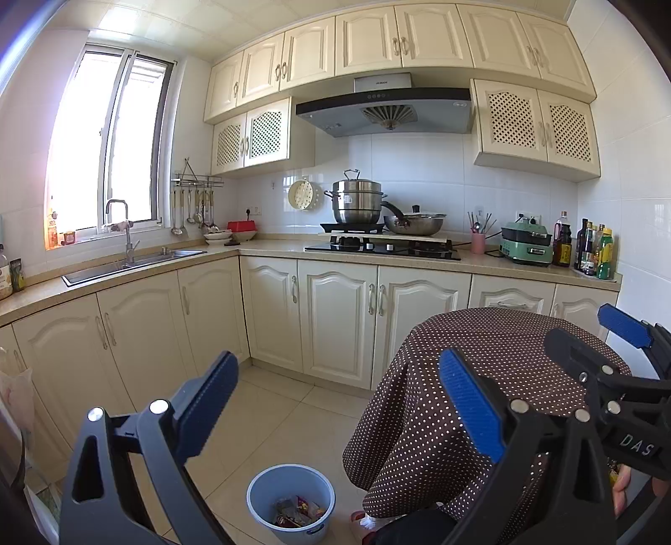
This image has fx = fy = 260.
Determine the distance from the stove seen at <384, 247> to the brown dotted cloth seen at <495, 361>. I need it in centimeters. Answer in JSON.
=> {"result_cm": 89.0}
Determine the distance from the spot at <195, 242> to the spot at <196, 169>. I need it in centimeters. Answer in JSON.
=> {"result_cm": 56.6}
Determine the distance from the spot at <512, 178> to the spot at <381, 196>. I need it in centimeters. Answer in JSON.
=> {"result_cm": 85.6}
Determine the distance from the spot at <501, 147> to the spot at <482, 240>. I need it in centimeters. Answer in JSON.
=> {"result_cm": 53.6}
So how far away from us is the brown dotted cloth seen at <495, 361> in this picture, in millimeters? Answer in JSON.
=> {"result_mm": 421}
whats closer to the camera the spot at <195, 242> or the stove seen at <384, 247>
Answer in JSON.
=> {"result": "stove seen at <384, 247>"}
